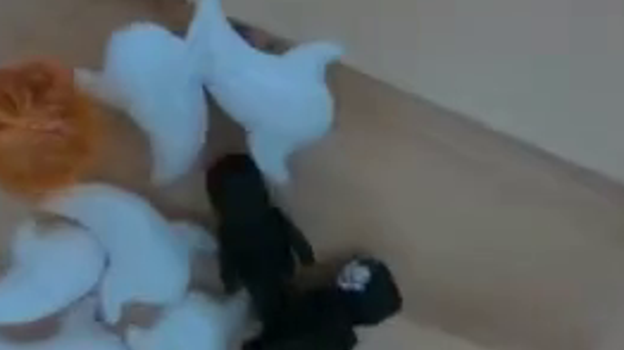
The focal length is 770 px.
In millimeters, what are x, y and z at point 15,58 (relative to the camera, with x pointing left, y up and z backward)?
(50, 20, -126)

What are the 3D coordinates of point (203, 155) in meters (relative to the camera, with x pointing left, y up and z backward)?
(0.020, 0.003, -0.141)

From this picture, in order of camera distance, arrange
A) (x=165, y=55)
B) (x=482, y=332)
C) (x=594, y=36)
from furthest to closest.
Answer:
(x=482, y=332)
(x=594, y=36)
(x=165, y=55)

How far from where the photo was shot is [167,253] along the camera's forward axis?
0.142 metres

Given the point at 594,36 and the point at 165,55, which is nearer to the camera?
the point at 165,55

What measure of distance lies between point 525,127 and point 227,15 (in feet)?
0.196

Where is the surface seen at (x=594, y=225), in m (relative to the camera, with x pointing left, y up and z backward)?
(-0.055, -0.011, -0.164)

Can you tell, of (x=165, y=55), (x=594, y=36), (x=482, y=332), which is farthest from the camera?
(x=482, y=332)

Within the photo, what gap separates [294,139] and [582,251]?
68mm

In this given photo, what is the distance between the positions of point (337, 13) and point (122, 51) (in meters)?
0.037

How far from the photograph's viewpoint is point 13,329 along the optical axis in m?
0.144

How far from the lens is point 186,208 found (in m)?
0.143

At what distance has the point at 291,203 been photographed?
0.483 feet

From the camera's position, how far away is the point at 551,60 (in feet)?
0.487

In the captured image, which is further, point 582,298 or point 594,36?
point 582,298

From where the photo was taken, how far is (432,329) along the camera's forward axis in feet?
0.543

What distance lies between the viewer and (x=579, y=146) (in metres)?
0.156

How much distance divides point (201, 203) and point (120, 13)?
37 millimetres

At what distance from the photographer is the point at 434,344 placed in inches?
6.58

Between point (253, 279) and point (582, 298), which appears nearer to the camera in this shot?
point (253, 279)

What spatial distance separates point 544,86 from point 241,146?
56mm

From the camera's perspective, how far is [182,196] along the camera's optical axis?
0.142 meters

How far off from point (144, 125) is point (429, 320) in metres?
0.073
